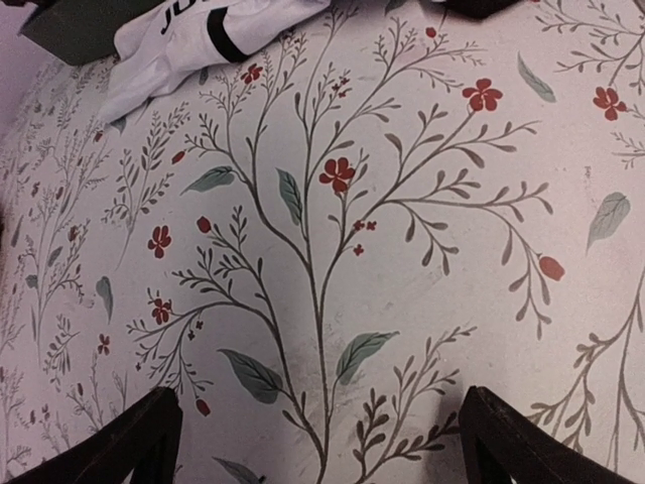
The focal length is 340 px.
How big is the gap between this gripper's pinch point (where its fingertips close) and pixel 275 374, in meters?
0.035

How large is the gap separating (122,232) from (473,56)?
206mm

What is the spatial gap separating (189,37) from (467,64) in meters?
0.151

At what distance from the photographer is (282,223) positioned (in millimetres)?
142

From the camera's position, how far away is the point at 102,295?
0.549 ft

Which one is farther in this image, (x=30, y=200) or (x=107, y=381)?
(x=30, y=200)

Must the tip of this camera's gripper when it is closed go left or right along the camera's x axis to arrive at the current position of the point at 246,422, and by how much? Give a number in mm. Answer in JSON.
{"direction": "left", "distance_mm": 30}

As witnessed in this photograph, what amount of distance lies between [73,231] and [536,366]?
267 millimetres

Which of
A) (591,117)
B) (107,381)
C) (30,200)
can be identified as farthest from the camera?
(30,200)

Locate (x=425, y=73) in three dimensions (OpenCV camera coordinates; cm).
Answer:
(4.9, -7.5, 14.1)

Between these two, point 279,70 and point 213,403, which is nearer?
point 213,403

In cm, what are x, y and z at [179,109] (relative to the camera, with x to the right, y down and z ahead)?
(-8.5, -7.8, 18.9)

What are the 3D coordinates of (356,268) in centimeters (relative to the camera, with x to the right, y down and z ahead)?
(1.4, 1.2, 12.6)

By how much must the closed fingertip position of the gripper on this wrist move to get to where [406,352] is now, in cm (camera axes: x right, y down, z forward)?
(3.0, -1.2, 1.8)

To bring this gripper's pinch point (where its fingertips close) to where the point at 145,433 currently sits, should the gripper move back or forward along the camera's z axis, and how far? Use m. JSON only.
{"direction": "back", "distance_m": 0.022}

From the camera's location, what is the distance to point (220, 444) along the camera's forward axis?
4.81 inches

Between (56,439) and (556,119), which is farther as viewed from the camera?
(56,439)

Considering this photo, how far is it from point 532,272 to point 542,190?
32mm

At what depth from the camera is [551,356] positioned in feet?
0.309

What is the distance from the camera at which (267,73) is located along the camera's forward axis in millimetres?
172

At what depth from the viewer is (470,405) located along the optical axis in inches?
3.47

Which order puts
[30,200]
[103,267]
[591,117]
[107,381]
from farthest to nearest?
[30,200] > [103,267] > [107,381] > [591,117]

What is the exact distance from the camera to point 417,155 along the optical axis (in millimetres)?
131

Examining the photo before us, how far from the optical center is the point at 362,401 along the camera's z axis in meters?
0.111

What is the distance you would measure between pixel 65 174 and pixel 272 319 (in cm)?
22.3

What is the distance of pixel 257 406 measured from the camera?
12.2 cm

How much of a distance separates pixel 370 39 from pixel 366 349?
0.485 feet
